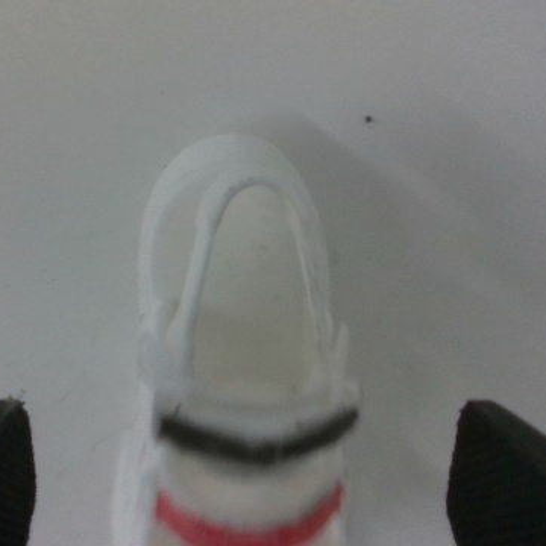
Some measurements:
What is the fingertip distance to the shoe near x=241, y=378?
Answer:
It's 2.4in.
